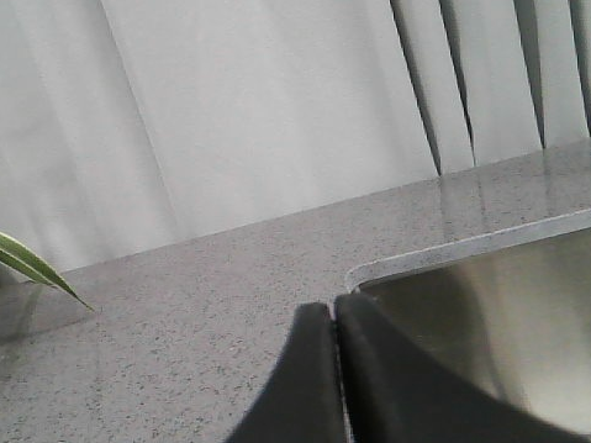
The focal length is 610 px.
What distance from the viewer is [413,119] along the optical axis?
22.96 inches

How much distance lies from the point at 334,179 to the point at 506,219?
0.18 meters

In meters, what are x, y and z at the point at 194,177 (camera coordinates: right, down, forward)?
(-0.099, -0.044, 0.592)

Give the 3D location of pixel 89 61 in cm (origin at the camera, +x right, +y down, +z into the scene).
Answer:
(-19.0, -14.8, 55.5)

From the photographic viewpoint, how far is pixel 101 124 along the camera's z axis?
1.882 feet

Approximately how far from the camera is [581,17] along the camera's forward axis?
564 mm

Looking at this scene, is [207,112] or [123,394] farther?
[207,112]

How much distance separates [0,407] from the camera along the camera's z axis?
1.280 feet

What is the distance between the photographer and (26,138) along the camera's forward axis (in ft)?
1.91

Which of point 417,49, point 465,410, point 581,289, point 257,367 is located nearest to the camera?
point 465,410

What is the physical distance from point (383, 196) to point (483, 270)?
0.504ft

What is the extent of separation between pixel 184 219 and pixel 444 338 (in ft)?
0.91

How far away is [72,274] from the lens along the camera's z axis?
0.61 metres

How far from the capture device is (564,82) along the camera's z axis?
1.908 ft

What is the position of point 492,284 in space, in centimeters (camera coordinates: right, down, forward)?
(15.1, 4.8, 47.1)

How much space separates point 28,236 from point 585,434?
0.53 meters

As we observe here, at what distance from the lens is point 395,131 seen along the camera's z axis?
1.926 feet

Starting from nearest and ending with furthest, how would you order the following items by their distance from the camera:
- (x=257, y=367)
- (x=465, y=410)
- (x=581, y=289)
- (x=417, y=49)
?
(x=465, y=410), (x=257, y=367), (x=581, y=289), (x=417, y=49)

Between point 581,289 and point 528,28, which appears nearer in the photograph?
point 581,289

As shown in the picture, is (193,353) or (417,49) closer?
(193,353)

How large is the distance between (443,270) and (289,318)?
0.429ft

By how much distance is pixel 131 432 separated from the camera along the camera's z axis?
33.1 cm

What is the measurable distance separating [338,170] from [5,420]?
359mm
